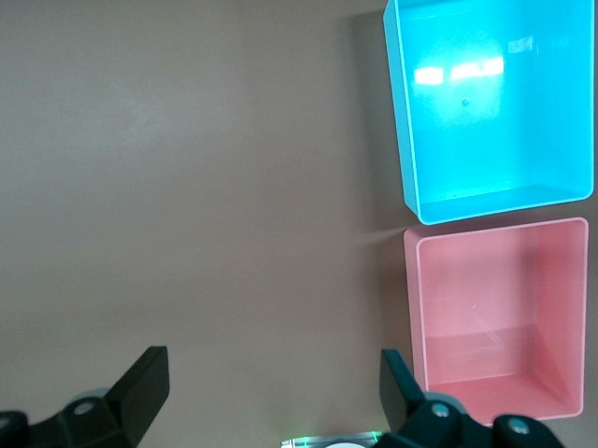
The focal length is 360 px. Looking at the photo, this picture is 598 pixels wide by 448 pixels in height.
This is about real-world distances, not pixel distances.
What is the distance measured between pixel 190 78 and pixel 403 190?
0.380m

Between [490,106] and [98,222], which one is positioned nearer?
[490,106]

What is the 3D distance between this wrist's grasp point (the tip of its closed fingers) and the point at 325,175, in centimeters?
44.8

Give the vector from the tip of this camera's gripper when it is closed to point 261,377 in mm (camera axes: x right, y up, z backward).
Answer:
(-63, -220, -498)

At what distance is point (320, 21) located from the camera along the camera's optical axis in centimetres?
53.8

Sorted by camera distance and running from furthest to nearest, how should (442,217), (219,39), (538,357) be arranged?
1. (538,357)
2. (219,39)
3. (442,217)

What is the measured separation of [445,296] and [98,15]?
0.713 m

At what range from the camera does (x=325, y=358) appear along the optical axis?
2.149 feet

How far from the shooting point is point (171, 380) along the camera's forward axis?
2.171 feet

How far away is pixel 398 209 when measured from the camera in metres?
0.599

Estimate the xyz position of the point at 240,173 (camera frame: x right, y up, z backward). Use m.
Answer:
(-0.098, 0.085, -0.584)

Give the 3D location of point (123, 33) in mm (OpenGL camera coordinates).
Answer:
(-267, 291, -540)

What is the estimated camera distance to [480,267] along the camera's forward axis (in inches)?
24.36

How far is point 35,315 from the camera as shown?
634mm

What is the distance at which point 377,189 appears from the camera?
591mm

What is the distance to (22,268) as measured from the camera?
0.615 metres

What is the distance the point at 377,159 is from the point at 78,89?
1.572ft

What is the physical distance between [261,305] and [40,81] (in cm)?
49.9

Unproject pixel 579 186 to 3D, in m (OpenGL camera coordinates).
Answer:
(0.392, 0.055, -0.504)

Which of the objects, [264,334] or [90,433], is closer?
[90,433]

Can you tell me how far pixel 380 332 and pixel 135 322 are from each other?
0.437 metres

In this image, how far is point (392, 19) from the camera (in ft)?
1.523

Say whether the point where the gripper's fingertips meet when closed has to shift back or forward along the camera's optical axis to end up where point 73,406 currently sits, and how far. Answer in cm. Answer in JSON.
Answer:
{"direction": "back", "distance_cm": 5.9}

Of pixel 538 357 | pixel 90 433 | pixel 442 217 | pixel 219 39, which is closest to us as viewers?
pixel 90 433

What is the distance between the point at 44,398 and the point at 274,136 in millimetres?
643

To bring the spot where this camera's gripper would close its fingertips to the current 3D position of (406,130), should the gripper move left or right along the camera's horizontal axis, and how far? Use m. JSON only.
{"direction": "right", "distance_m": 0.154}
